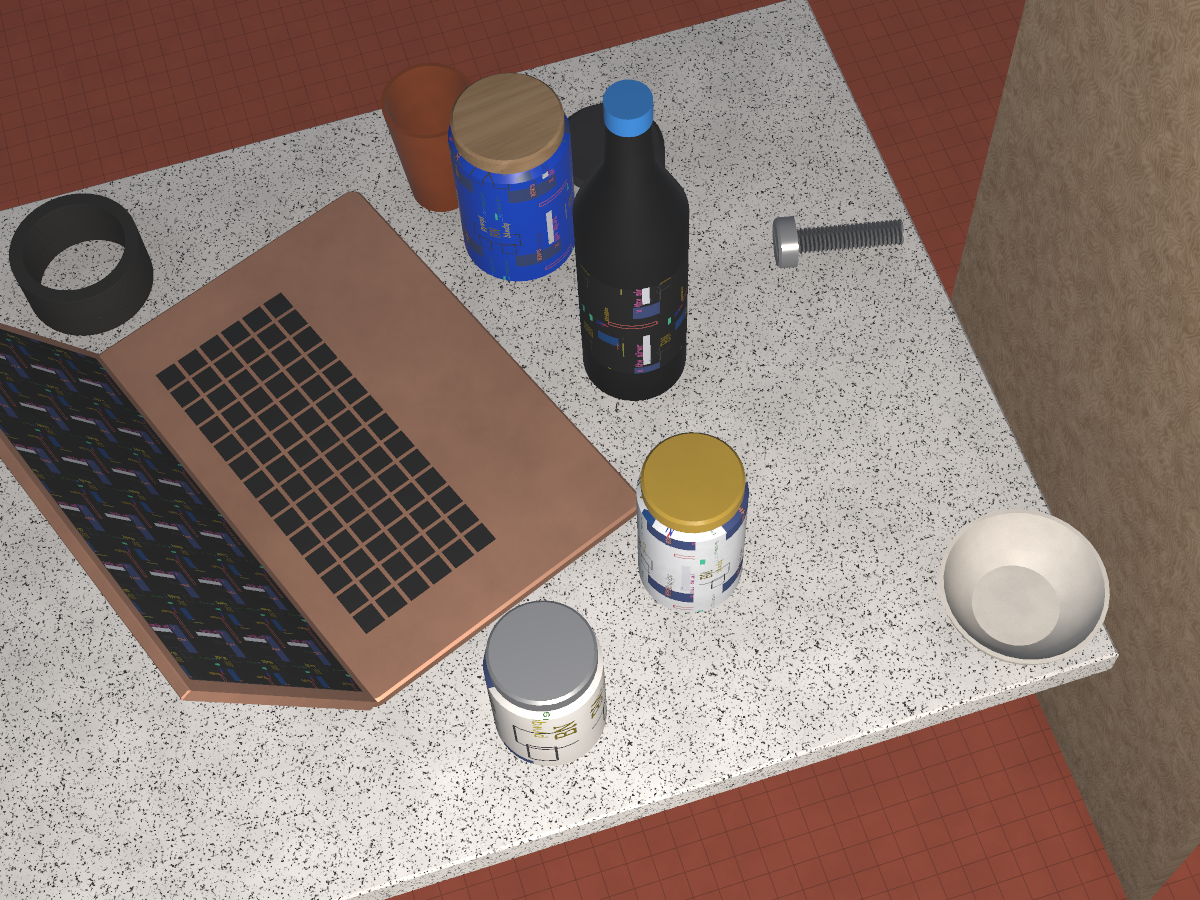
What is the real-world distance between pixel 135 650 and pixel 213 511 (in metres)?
0.11

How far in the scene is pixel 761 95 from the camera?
1.51m

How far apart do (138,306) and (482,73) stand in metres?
1.32

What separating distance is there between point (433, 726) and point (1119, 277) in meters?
0.75

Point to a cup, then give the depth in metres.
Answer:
(424, 113), 1.443 metres

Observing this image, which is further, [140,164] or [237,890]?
[140,164]

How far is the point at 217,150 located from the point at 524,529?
4.763 feet

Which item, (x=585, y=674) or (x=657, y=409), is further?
(x=657, y=409)

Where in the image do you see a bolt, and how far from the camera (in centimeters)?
[830, 238], 142.0 centimeters

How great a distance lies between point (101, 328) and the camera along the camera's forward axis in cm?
142.5

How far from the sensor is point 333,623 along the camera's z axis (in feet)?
4.28

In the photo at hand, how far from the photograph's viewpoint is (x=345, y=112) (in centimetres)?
264.7

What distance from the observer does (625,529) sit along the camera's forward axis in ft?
4.41

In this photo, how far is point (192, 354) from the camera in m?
1.40

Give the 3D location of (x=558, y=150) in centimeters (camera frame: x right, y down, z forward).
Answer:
(-2.9, -20.8, 133.1)

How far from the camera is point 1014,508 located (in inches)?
52.82

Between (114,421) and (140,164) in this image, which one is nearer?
(114,421)

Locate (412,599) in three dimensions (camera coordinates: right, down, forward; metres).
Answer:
(-0.128, 0.102, 1.308)

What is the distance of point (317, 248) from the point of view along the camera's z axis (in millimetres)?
1445
